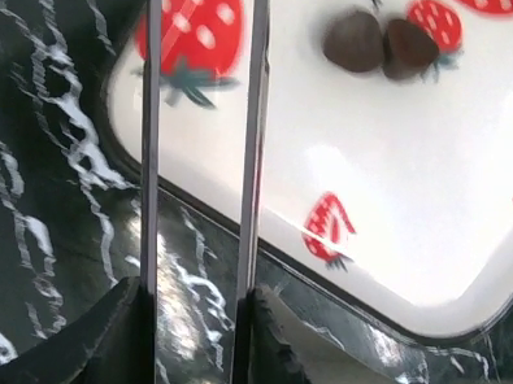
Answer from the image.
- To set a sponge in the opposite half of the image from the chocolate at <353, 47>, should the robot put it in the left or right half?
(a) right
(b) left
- b
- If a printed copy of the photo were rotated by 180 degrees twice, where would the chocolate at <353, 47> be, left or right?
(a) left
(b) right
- b
